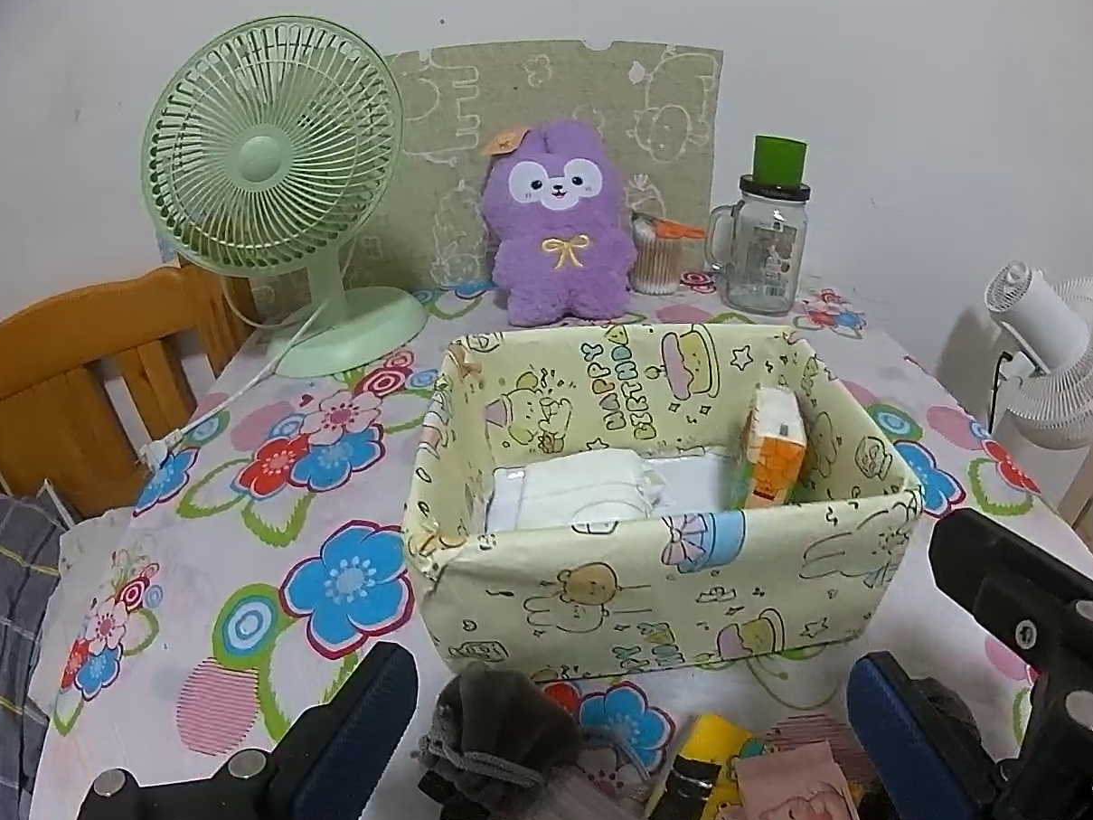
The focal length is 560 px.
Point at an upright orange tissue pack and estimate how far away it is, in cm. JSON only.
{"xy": [774, 450], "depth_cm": 25.1}
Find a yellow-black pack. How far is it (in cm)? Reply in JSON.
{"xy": [704, 785], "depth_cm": 18.4}
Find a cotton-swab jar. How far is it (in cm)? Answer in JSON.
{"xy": [654, 251], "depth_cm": 54.3}
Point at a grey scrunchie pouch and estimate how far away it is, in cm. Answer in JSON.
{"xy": [496, 744], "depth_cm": 18.1}
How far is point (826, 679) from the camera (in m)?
0.243
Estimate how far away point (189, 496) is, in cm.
31.8
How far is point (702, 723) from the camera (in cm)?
20.1
